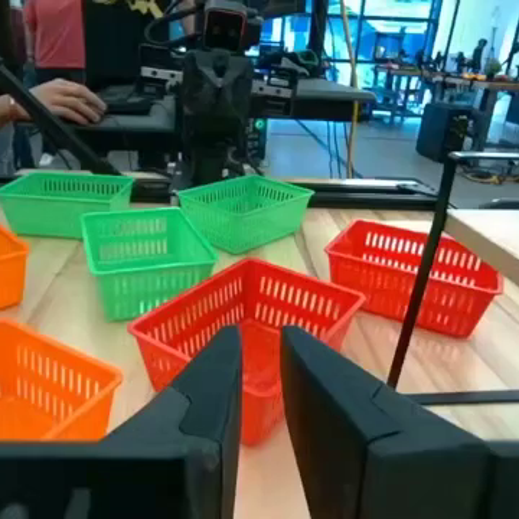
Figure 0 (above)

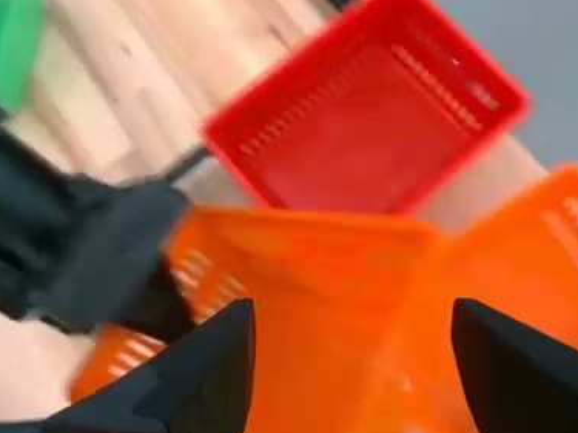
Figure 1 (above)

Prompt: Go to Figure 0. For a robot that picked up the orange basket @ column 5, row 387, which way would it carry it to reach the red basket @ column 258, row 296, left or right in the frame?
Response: right

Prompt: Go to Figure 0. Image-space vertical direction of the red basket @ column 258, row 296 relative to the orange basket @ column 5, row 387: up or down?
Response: up

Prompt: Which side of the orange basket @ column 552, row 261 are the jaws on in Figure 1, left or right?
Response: left

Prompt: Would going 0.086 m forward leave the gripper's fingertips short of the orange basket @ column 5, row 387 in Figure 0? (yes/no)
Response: yes

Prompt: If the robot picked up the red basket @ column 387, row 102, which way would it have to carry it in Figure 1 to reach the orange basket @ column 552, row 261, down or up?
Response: down

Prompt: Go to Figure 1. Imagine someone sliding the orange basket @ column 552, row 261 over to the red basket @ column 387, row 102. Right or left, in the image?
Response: left

